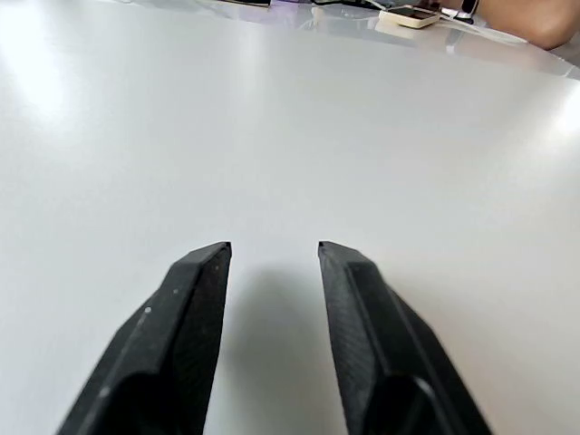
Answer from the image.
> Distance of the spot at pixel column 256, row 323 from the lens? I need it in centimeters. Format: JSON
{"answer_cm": 9.7}
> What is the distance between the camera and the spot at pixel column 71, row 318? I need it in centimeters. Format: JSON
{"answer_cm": 9.4}
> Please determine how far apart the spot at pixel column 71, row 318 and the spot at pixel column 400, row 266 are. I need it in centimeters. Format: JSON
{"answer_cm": 12.8}
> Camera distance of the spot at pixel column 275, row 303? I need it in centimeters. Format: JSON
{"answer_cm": 10.3}
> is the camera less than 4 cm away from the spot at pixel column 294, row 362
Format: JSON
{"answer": false}
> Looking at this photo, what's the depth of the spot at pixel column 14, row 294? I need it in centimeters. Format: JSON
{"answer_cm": 9.7}
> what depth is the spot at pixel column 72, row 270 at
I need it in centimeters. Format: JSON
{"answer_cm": 10.6}
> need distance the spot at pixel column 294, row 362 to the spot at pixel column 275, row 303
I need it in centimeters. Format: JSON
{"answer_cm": 2.2}
